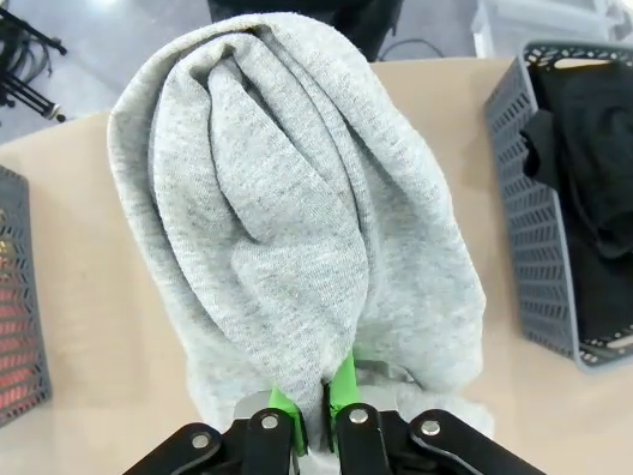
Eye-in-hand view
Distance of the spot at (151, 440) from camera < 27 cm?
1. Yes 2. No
2

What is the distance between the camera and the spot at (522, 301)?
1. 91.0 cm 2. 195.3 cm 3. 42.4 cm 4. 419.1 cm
3

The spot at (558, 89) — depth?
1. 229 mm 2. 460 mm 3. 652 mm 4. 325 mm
4

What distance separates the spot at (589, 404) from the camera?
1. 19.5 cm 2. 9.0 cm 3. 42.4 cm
3

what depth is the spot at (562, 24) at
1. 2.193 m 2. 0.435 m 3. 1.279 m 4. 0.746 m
3

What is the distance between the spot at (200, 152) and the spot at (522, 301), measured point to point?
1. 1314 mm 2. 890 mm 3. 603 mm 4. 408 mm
4

